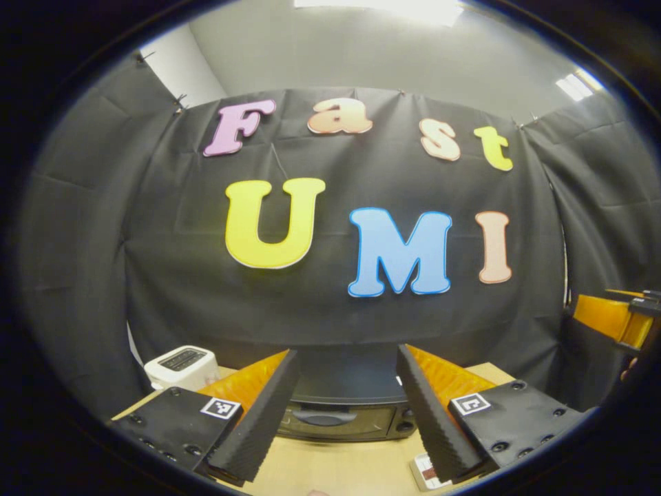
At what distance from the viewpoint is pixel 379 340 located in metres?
0.65

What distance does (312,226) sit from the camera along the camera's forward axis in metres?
0.69

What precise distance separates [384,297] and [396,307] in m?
0.06

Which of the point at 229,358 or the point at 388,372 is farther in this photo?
the point at 229,358

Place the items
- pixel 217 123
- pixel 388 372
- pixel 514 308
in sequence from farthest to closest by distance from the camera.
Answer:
pixel 217 123 → pixel 514 308 → pixel 388 372

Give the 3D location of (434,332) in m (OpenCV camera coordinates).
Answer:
(0.352, 0.327, 0.639)

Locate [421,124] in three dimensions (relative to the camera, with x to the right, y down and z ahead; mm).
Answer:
(358, -576, 709)

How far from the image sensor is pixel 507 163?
687 mm

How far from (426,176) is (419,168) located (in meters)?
0.04

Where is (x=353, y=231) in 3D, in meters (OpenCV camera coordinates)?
(0.073, -0.059, 0.699)

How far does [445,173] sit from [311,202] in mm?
510

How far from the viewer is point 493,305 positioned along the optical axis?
2.091 feet

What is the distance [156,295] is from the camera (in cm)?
66.2

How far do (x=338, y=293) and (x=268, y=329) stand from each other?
27.2cm

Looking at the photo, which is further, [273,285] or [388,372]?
[273,285]

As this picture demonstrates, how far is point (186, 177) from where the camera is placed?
2.388ft

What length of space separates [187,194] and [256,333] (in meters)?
0.65

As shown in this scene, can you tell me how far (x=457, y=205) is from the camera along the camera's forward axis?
697 millimetres

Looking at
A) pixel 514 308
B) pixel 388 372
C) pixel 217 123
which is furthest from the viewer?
pixel 217 123

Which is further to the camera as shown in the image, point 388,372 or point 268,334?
point 268,334

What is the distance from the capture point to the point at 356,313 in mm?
667

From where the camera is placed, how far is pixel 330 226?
2.305 ft

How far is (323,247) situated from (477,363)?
2.635 ft
